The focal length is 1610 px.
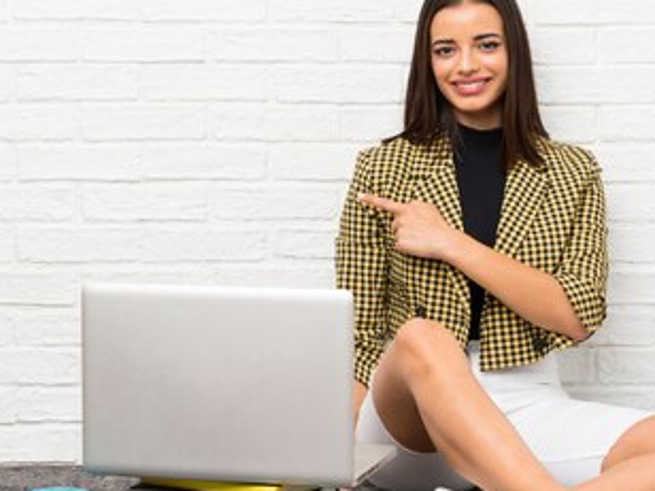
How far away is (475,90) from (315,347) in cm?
87

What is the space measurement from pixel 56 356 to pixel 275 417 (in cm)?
107

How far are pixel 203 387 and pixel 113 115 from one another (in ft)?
3.42

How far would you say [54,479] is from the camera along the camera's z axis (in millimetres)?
3175

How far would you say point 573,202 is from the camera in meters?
2.94

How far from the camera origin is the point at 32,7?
3.22m

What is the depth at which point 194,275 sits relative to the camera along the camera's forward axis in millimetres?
3261

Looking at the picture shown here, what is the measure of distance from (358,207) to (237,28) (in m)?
0.49

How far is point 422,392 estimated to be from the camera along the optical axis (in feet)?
8.34

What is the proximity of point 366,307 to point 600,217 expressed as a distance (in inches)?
18.2

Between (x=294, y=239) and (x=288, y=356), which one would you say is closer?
(x=288, y=356)

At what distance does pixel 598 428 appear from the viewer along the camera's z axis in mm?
2750

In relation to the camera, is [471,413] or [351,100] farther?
[351,100]

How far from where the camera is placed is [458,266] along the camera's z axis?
2.80 m

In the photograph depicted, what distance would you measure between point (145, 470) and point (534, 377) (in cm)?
83

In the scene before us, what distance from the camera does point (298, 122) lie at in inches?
127

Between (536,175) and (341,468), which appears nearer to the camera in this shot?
(341,468)

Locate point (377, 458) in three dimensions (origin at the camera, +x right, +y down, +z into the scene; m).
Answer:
(0.08, 0.34, 2.54)

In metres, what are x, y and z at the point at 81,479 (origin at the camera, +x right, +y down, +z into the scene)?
(-0.48, 0.46, 3.17)

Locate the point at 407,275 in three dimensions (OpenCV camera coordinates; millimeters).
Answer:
(145, 54, 2927)

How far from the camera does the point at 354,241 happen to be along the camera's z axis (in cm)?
297
